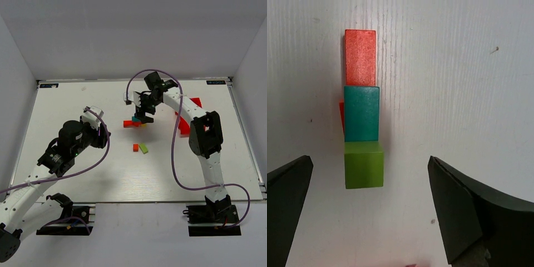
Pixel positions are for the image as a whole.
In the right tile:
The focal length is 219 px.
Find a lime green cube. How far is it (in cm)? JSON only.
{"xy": [363, 164], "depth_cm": 13.9}
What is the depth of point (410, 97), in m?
0.220
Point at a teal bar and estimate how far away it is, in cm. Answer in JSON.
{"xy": [361, 113], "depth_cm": 15.5}
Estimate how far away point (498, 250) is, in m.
0.066
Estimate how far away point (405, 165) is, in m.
0.240
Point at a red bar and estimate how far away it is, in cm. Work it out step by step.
Pixel: (360, 57)
Edges: (344, 57), (375, 57)
Span in the image = 375 - 344 = 31 px
True span ≈ 2.6 cm
Depth = focal length × true span / span in the image = 219 × 2.6 / 31 = 18.4 cm
